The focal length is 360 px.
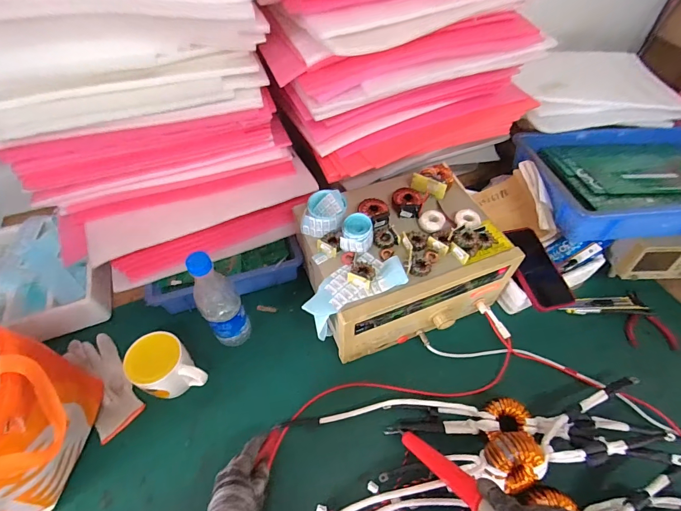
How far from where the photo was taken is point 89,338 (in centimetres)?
66.1

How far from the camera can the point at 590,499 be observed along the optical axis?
0.522 meters

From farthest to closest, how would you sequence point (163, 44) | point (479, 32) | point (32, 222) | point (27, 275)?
point (32, 222)
point (27, 275)
point (479, 32)
point (163, 44)

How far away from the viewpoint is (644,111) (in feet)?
2.573

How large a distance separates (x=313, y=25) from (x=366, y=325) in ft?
1.454

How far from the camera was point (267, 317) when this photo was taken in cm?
70.4

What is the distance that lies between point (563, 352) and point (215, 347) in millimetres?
674

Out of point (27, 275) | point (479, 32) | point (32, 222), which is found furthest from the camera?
point (32, 222)

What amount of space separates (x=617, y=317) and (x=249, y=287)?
2.334ft

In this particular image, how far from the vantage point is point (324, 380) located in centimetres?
63.8

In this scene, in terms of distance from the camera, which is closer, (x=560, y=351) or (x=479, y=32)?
(x=479, y=32)

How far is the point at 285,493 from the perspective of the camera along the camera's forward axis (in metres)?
0.520

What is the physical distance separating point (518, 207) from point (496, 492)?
21.05 inches

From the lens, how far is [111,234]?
602 mm

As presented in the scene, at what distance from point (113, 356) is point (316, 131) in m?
0.534

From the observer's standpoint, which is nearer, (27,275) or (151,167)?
(151,167)

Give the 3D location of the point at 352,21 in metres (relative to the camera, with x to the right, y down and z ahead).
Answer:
(0.018, -0.333, 0.507)

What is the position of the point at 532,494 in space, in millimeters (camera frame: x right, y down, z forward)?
(264, 328, 490)

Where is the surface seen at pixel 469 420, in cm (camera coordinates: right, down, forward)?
(20.1, 25.7, 55.4)

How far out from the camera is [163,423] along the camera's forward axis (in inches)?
22.76

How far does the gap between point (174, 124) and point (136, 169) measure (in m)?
0.106

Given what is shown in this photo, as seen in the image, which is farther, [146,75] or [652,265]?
[652,265]

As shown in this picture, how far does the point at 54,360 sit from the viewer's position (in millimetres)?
529
